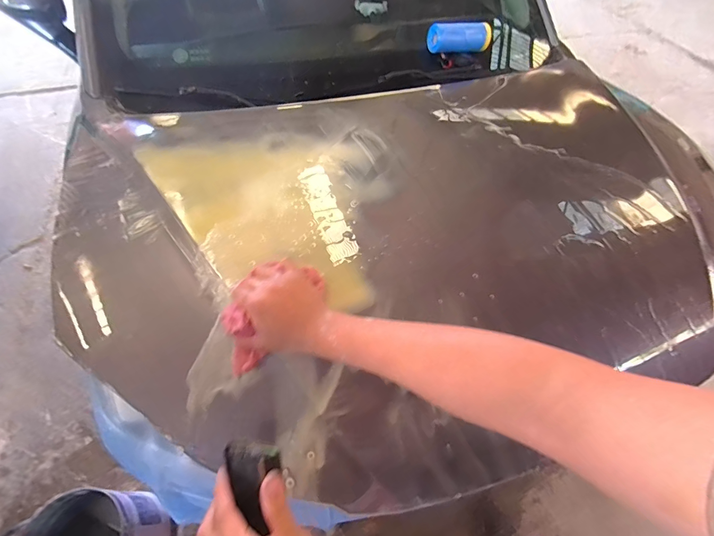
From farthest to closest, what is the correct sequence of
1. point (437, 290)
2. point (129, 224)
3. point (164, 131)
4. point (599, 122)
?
point (599, 122) → point (164, 131) → point (129, 224) → point (437, 290)

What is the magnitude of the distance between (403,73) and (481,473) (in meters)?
0.94

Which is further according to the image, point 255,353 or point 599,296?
point 599,296

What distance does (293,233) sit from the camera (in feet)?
1.77

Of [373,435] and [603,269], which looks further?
[603,269]

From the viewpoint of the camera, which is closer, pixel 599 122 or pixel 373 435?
pixel 373 435

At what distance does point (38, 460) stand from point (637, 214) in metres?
2.07

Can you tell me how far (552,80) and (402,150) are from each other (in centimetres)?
82.1

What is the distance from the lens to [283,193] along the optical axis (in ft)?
1.91

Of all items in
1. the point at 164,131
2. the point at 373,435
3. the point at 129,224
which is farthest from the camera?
the point at 164,131

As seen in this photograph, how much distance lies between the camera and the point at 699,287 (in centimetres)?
59.5

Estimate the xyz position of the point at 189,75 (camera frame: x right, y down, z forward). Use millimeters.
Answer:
(-421, -483, 843)

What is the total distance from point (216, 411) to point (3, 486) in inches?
60.20

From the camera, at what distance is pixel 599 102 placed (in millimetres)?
1044

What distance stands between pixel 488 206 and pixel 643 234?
28.7cm

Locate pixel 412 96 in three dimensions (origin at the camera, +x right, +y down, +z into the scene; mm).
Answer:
(133, -412, 808)

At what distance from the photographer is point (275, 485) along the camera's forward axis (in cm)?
32.9

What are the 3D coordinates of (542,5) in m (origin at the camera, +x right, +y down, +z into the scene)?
(0.610, -0.863, 1.106)

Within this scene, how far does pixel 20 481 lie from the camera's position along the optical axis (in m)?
1.28

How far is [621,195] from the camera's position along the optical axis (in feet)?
2.17

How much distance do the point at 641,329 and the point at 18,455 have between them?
204.3cm

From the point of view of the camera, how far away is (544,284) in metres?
0.55

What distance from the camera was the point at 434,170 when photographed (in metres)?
0.66
